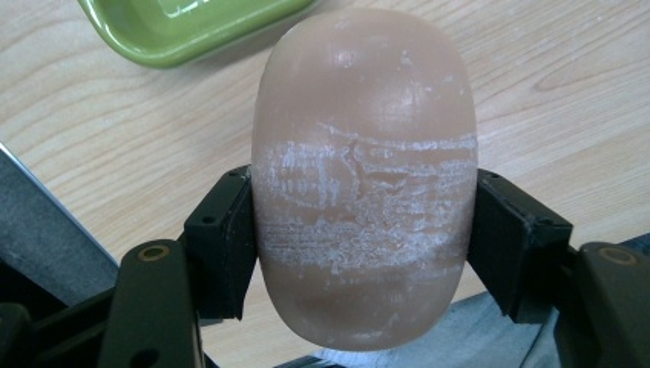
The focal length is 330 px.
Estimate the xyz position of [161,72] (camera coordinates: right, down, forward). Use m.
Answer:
(-0.079, -0.054, 0.161)

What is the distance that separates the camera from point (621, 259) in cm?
6.5

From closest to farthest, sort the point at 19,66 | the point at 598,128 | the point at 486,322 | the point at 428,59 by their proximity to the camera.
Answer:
1. the point at 428,59
2. the point at 19,66
3. the point at 598,128
4. the point at 486,322

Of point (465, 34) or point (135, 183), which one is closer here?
point (465, 34)

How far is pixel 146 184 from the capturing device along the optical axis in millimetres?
186

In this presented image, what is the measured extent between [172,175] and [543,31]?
0.669ft

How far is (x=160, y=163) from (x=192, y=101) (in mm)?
40

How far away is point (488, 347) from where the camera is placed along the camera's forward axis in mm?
310

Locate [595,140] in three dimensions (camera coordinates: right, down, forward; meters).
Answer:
(0.152, -0.024, 0.184)

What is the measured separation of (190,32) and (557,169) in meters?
0.204

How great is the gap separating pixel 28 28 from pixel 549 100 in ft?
0.841

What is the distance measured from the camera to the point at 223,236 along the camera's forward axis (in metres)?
0.068

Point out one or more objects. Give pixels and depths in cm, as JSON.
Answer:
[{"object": "soap bar", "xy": [365, 177], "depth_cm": 7.3}]

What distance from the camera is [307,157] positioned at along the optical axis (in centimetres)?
7.4

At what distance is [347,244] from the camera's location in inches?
3.06

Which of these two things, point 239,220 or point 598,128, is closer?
point 239,220

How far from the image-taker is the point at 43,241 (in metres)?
0.992

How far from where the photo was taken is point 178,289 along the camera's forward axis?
6.0 cm
